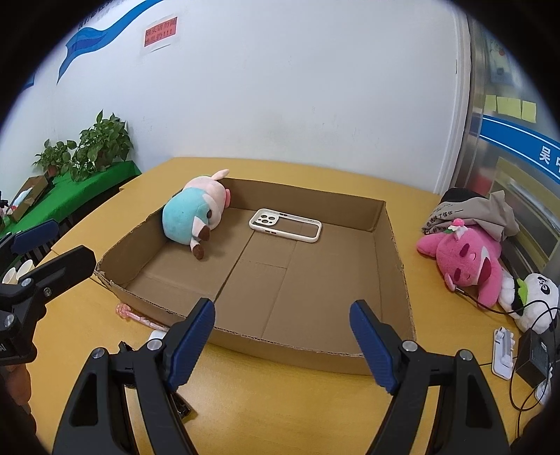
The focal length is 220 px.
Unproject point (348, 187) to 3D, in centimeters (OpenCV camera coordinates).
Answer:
(22.9, -19.1, 70.5)

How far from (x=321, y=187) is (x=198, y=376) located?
2.049 feet

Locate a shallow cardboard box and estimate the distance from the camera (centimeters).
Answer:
(393, 253), 31.2 centimeters

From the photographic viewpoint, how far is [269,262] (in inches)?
15.04

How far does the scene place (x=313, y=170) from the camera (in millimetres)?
825

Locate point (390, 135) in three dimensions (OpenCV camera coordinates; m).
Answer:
(0.441, -0.438, 0.720)

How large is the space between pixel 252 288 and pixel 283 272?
6.3 cm

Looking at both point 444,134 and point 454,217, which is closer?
point 454,217

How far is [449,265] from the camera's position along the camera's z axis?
1.082ft

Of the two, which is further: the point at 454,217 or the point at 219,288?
the point at 454,217

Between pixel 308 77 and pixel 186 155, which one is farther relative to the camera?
pixel 186 155

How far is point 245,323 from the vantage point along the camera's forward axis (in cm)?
28.2

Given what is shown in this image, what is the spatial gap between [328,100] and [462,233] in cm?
68.8

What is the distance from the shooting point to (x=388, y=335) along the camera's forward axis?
0.265ft

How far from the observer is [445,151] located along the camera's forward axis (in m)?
0.676

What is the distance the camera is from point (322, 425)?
0.577 ft

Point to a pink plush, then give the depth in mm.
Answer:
(466, 259), 298 mm

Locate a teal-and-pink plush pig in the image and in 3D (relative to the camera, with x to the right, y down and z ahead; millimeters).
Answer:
(193, 214), at (-155, -50, 352)

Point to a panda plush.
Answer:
(532, 298)

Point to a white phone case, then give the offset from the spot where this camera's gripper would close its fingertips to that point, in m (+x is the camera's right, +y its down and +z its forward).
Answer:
[285, 225], offset (0.007, -0.074, 0.342)

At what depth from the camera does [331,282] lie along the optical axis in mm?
349

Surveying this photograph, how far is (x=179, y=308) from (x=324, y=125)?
815mm

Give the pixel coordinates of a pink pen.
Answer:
(140,317)
